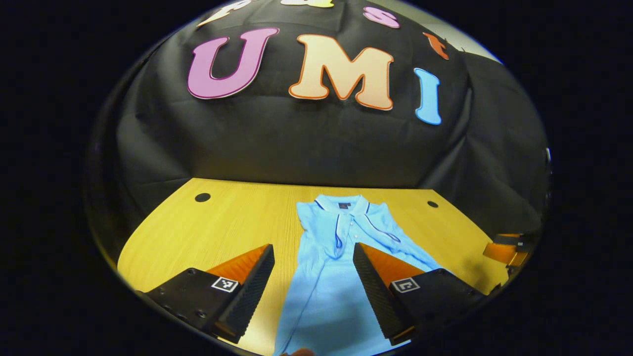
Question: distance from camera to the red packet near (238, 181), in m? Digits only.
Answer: No red packet in this image.

Question: What depth would a depth sensor at the camera report for the surface at (324, 266), in m? Digits only.
Answer: 0.239

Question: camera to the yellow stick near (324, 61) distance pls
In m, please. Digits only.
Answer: Yellow stick not visible.

Question: How much distance separates the camera from the surface at (257, 129), in m? Digits only.
Answer: 0.421

Question: The wooden table near (237, 222): how much farther than the surface at (252, 257), in m? Digits only.
Answer: 0.216

Question: At which pixel can you see the light blue polo shirt, and how far away, in m?
Answer: (340, 256), 0.262 m

